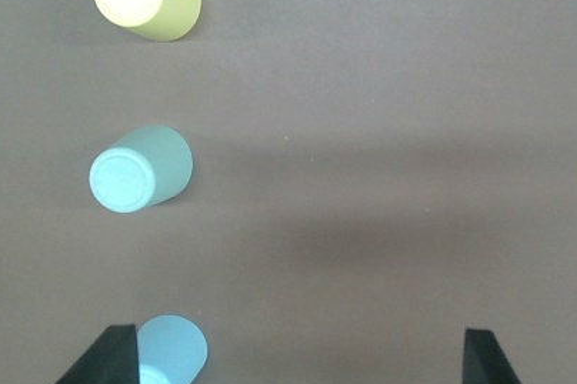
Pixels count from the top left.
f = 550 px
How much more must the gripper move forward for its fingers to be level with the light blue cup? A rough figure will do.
Approximately 33 centimetres.
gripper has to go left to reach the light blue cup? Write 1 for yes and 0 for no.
1
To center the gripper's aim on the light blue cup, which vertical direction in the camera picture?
Down.
